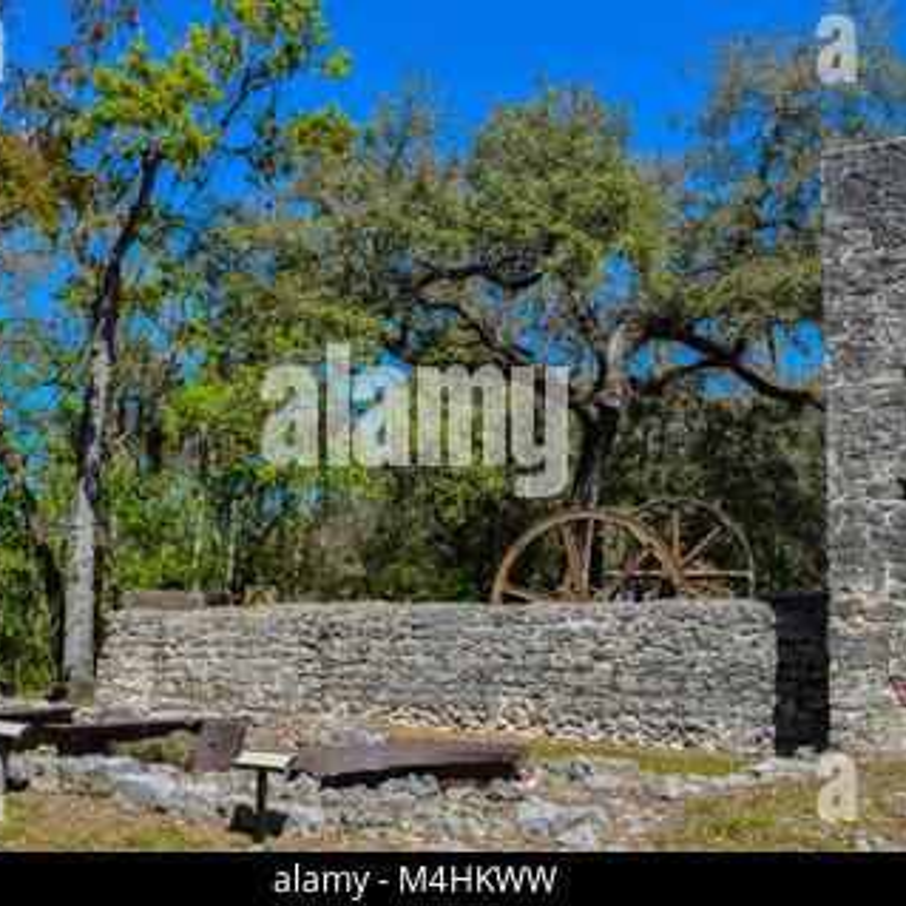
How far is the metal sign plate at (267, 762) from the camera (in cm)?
514.5
